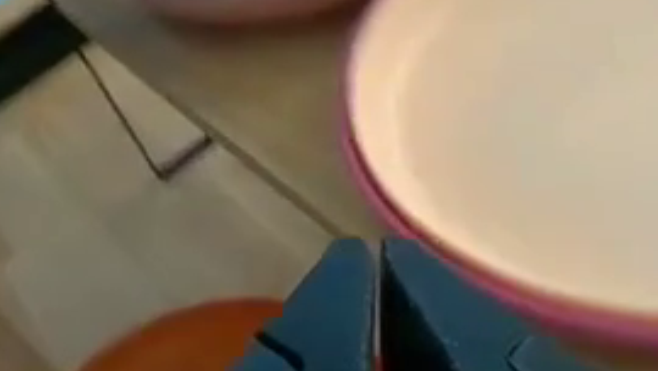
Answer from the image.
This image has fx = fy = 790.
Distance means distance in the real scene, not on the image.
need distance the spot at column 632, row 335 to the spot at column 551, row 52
Approximately 4.4 in.
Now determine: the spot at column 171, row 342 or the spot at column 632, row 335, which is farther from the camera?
The spot at column 171, row 342.
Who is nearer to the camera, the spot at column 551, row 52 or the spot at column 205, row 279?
The spot at column 551, row 52.
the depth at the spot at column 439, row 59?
Approximately 10.3 in.
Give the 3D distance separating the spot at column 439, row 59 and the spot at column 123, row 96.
Approximately 14.9 in.
